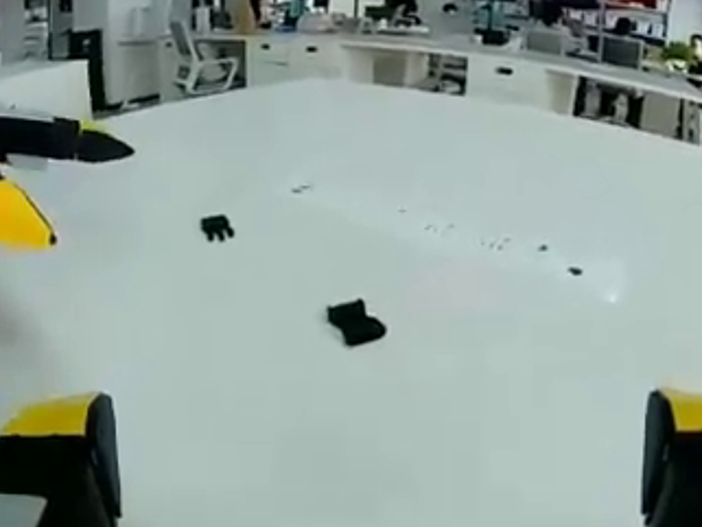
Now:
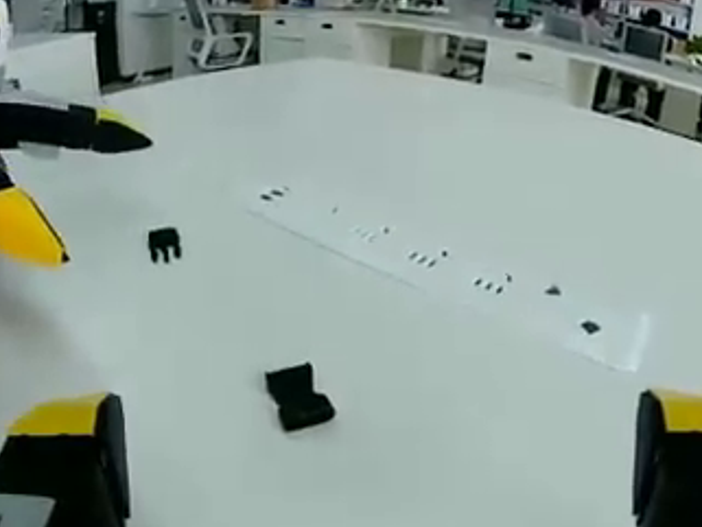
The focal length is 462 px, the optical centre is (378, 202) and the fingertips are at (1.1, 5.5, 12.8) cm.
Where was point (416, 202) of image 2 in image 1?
[425, 191]
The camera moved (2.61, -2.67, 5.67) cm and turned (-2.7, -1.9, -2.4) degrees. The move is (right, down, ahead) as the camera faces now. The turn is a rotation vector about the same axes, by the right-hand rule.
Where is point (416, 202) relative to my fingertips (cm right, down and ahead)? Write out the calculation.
In image 1: (425, 191)
Lens distortion: small
Without the rotation = (425, 191) rotated by (2.7, 1.9, 2.4) degrees = (442, 171)
Disparity in y = 171 - 202 = -31 px
Pixels from centre = 171 - 202 = -31 px
Depth = (focal length * move down - pixels from centre * move ahead) / disparity = (462 * (-2.67) - (-31) * 5.67) / (-31) = (-1233.54 - (-175.77)) / (-31) = -1057.77 / (-31) = 34.1 cm
Right of the camera = (x - centre x) * depth / focal length = (416 - 378) * 34.1 / 462 = 2.8 cm
Down from the camera = (y - centre y) * depth / focal length = (202 - 202) * 34.1 / 462 = 0.0 cm
From the fingertips = (right, down, depth) - fingertips = (2.8, 0.0, 34.1) - (1.1, 5.5, 12.8) = (1.7, -5.5, 21.3) cm
If I closed now, would that point be between the fingertips? no
